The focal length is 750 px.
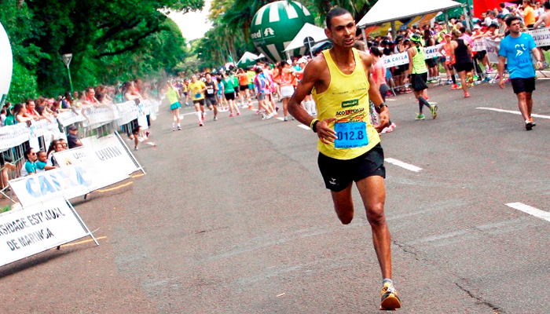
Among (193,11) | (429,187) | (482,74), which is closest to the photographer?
(429,187)

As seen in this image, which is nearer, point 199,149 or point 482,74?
point 199,149

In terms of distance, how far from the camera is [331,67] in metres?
5.15

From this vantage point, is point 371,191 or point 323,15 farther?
point 323,15

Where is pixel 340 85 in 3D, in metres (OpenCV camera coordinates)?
(0.45, -0.48, 5.12)

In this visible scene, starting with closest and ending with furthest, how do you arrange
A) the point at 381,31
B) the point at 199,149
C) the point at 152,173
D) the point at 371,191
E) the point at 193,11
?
the point at 371,191 → the point at 152,173 → the point at 199,149 → the point at 381,31 → the point at 193,11

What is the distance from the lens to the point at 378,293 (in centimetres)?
530

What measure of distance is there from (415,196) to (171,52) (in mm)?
66191

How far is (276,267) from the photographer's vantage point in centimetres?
647

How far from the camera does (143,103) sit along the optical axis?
22.6m

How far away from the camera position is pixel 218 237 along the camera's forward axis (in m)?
8.05

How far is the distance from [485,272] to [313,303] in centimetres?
128

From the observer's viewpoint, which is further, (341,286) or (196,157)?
(196,157)

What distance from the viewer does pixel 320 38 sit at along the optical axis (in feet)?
135

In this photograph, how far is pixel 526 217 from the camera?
6895 millimetres

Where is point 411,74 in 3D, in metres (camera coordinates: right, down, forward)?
(3.03, -1.84, 16.70)

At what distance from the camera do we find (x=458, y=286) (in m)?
5.21

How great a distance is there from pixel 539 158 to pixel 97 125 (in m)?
13.5

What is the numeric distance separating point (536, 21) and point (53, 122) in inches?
545

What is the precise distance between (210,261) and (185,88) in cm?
5764

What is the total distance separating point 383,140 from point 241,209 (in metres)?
5.55

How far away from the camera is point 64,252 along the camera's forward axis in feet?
30.0

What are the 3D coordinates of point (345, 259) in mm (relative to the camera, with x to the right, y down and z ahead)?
(595, 868, 6371)
